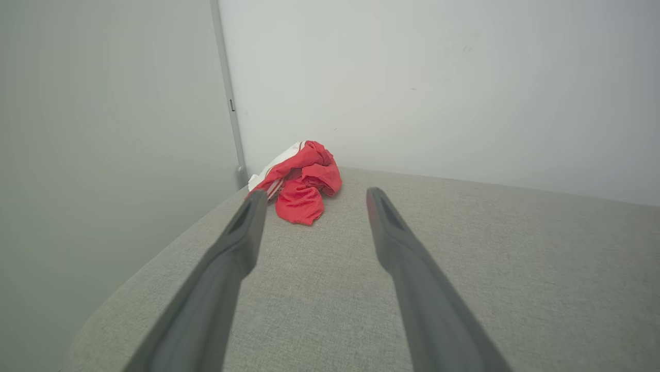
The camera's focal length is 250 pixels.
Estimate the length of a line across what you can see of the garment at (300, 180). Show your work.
Physical size ~ 13.6 cm
Edge pixels: (275, 206), (329, 152)
Size in the image = sqrt((329 - 275)**2 + (206 - 152)**2) = 76 px
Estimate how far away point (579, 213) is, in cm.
36.6
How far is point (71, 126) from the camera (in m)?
0.421
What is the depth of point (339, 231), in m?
0.354
